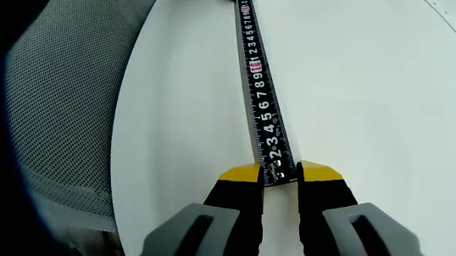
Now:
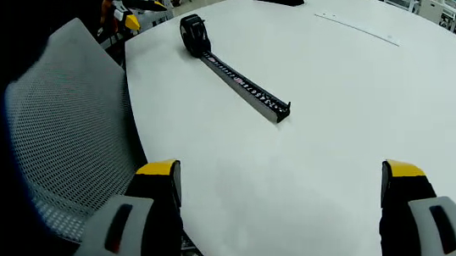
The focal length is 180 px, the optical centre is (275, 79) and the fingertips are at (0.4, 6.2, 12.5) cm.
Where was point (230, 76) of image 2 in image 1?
[248, 51]
